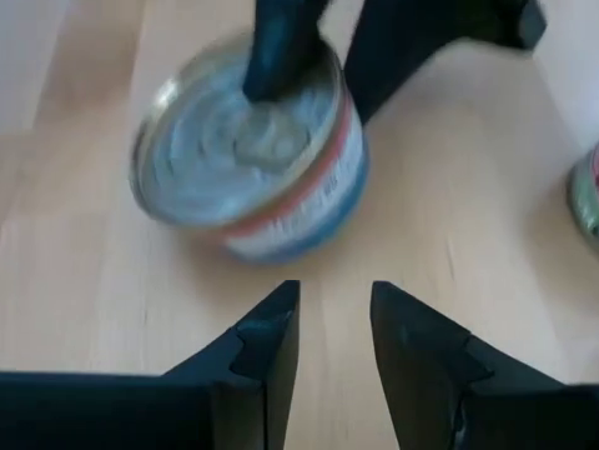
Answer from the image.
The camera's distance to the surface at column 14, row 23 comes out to 24 centimeters.
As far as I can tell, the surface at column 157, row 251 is 17 centimeters from the camera.
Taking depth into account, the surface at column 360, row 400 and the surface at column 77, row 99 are 21 centimeters apart.
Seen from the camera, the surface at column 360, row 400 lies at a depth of 15 centimeters.
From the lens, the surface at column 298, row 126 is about 14 centimeters away.
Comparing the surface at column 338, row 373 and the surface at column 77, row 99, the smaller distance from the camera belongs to the surface at column 338, row 373.
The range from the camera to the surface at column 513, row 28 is 17 centimeters.
